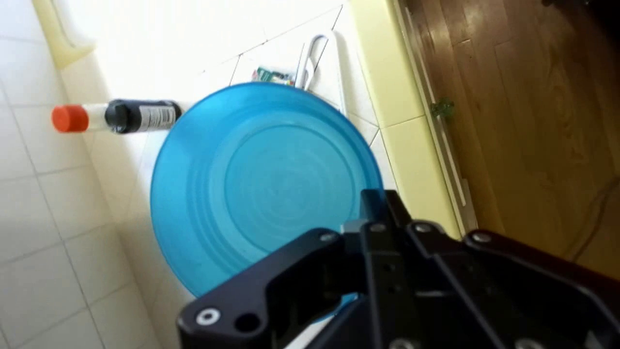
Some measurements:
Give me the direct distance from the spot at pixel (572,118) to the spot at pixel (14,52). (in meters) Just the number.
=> 1.366
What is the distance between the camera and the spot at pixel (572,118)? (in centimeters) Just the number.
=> 108.5
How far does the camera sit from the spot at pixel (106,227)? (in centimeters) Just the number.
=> 62.7
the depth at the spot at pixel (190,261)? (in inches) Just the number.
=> 7.8
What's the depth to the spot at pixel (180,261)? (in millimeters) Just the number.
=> 198
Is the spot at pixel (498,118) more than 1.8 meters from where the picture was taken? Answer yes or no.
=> No.
